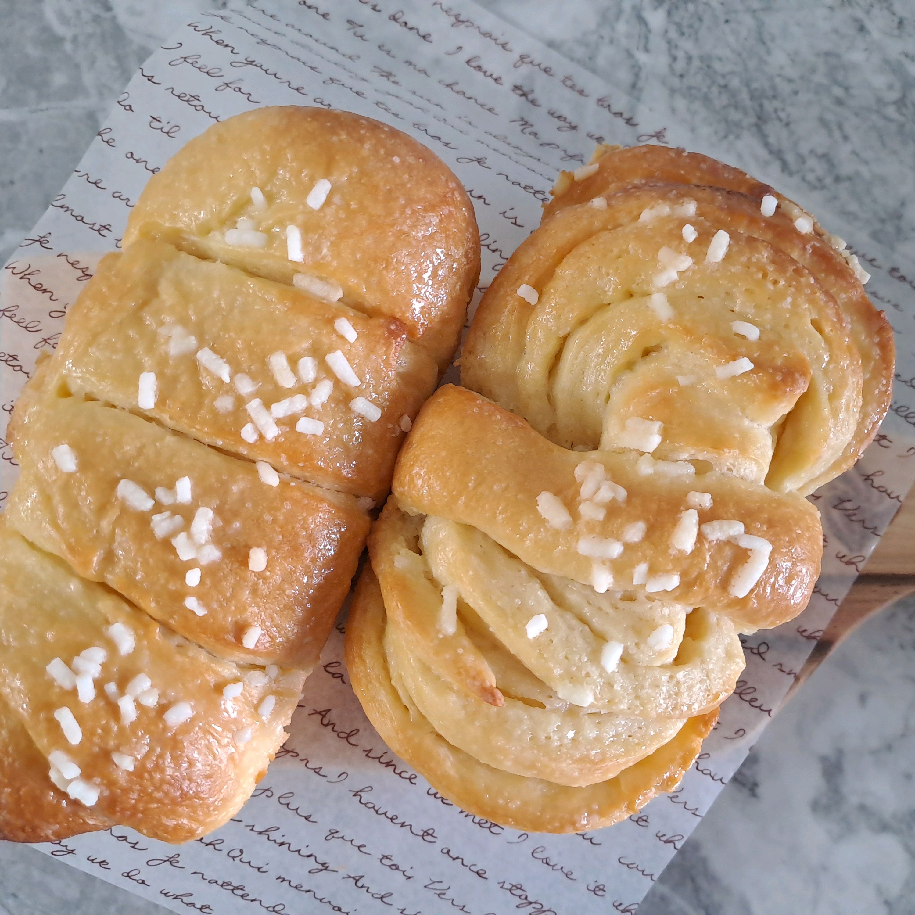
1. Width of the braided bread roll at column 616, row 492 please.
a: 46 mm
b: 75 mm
b
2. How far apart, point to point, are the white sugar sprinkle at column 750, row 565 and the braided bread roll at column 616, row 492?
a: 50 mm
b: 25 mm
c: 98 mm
b
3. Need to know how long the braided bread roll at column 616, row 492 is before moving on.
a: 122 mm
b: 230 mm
a
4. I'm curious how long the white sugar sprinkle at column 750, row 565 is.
11 mm.
